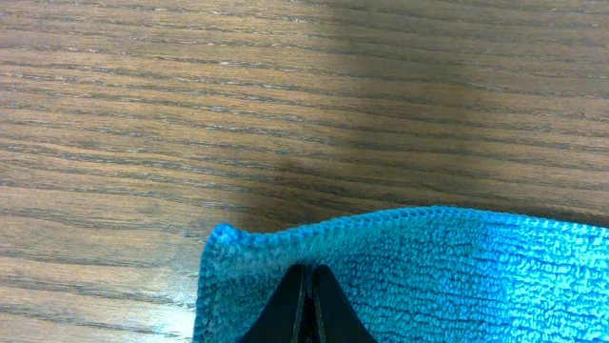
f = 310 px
Prompt: Taking depth into account, what's the distance between the spot at column 522, row 19 and the spot at column 450, row 217 (cm)? Tell me briefly.
Response: It's about 7.7 cm.

Prompt: The spot at column 30, row 260 is how far from the camera (cm)? Tell me briefly.
Response: The spot at column 30, row 260 sits about 9.9 cm away.

Prompt: The spot at column 106, row 210 is how far from the spot at column 30, row 260 (cm)? Tell me briefly.
Response: Estimated: 2.8 cm.

Prompt: Please tell me the depth of the spot at column 87, row 73 as seen from the camera. Give it in cm. Tell me briefly.
Response: Depth: 10.7 cm.

